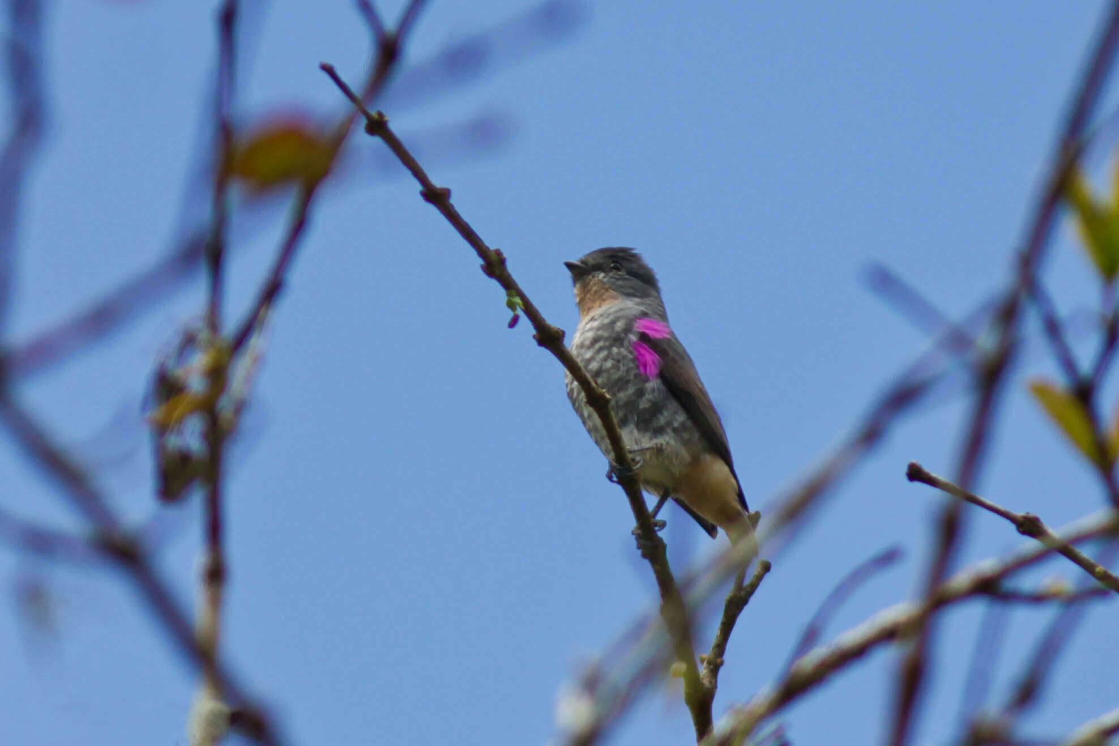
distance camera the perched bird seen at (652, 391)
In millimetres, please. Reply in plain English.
472 mm or so.

